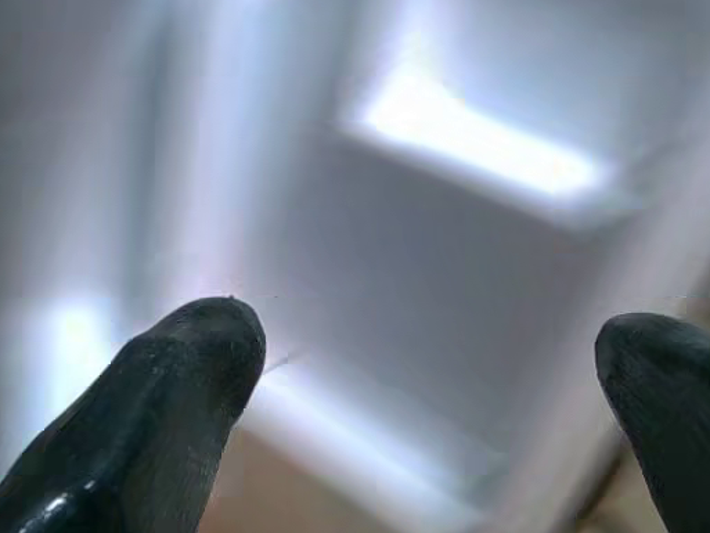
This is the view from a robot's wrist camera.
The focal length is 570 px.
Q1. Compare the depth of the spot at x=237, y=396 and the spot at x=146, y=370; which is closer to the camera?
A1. the spot at x=146, y=370

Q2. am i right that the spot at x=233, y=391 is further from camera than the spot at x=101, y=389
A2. yes

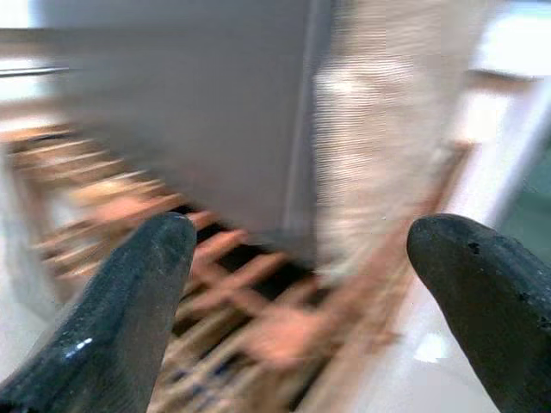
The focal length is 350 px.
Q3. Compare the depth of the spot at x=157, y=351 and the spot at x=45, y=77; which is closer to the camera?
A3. the spot at x=157, y=351

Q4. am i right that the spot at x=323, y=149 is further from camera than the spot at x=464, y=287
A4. yes

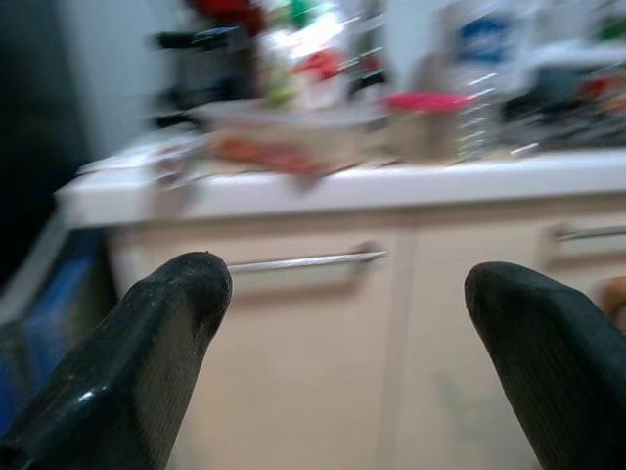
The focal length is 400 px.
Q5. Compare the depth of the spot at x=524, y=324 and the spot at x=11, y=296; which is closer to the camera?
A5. the spot at x=524, y=324

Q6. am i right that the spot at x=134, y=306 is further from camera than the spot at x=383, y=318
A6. no

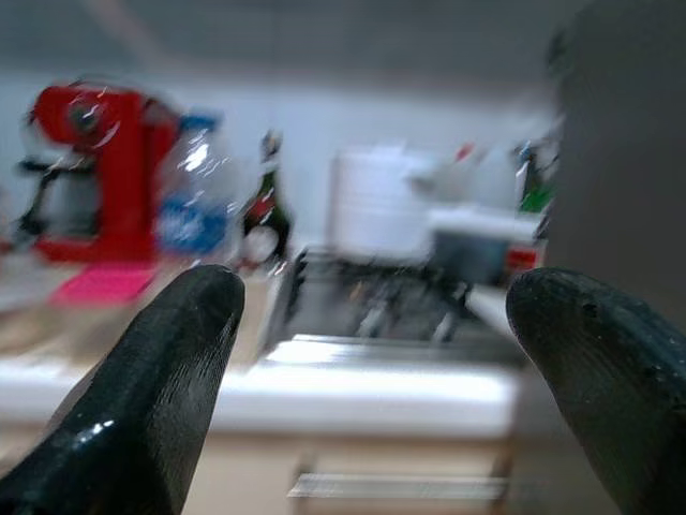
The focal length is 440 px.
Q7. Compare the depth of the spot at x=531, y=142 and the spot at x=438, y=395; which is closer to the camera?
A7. the spot at x=438, y=395

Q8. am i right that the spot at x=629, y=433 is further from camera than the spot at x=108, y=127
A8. no

